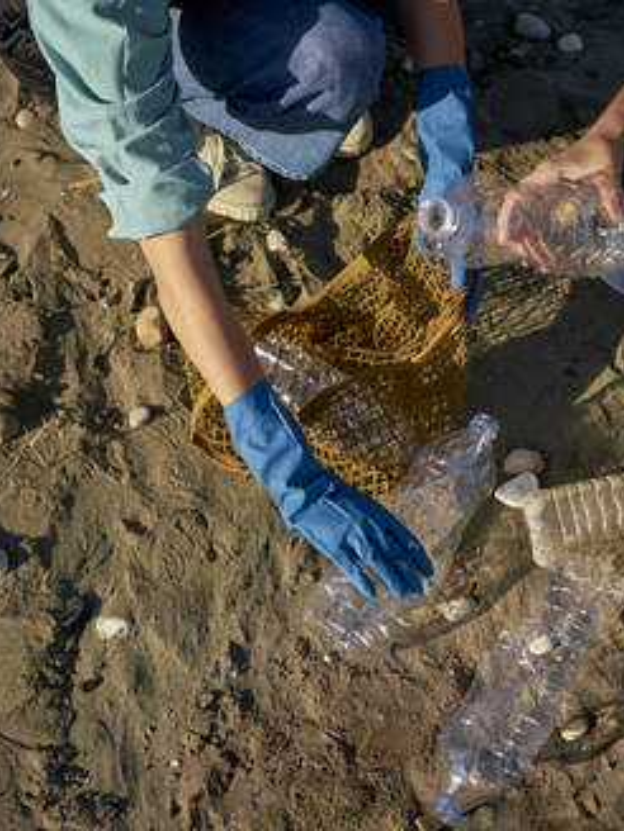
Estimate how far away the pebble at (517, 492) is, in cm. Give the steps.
Edge pixels: (502, 504), (535, 474)
Physical size ≈ 12.0 cm
Size in pixels = √((535 − 502)² + (504 − 474)²) = 45 px
Focal length ≈ 970 px
Depth = focal length × physical size / size in pixels = 970 × 12.0 / 45 = 258.7 cm
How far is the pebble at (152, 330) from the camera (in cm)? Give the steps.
Edge pixels: (150, 305), (150, 349)
Physical size ≈ 12.5 cm
Size in pixels = 349 − 305 = 44 px
Depth = focal length × physical size / size in pixels = 970 × 12.5 / 44 = 275.6 cm
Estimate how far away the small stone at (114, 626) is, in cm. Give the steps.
Edge pixels: (93, 627), (132, 627)
Physical size ≈ 9.8 cm
Size in pixels = 132 − 93 = 39 px
Depth = focal length × physical size / size in pixels = 970 × 9.8 / 39 = 243.7 cm
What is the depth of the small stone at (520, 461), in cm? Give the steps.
Edge pixels: (501, 463), (544, 460)
Physical size ≈ 11.6 cm
Size in pixels = √((544 − 501)² + (463 − 460)²) = 43 px
Depth = focal length × physical size / size in pixels = 970 × 11.6 / 43 = 261.7 cm
